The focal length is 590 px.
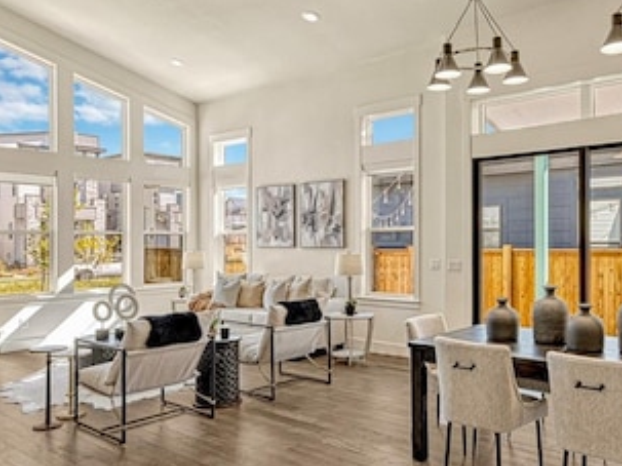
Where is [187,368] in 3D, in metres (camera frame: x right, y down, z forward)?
(-0.96, 1.07, 4.75)

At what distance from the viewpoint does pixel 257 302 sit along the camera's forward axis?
26.3ft

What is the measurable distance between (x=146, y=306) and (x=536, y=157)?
20.4ft

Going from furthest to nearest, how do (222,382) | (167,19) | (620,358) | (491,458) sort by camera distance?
(167,19) → (222,382) → (491,458) → (620,358)

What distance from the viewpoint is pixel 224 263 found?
31.9 feet

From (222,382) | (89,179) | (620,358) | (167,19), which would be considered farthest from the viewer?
(89,179)

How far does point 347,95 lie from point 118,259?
422cm

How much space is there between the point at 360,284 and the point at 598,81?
3.66 metres

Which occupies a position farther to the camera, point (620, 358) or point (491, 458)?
point (491, 458)

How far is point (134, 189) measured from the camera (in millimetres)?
9189

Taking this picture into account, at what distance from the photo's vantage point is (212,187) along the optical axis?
383 inches

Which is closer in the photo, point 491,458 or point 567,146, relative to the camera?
point 491,458

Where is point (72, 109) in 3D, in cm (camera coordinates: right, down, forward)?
(-327, -172, 846)

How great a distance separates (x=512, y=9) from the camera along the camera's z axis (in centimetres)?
581

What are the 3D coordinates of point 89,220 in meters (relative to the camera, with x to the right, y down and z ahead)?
(-3.14, -0.18, 8.70)

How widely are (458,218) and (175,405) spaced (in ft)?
11.4

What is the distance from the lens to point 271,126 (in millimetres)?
8736

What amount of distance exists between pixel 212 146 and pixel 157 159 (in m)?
0.89

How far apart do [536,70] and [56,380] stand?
19.0 ft

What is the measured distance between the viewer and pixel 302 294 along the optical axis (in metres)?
7.46

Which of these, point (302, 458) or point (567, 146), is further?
point (567, 146)

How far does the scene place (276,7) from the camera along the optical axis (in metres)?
6.41

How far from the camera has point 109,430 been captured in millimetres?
4508
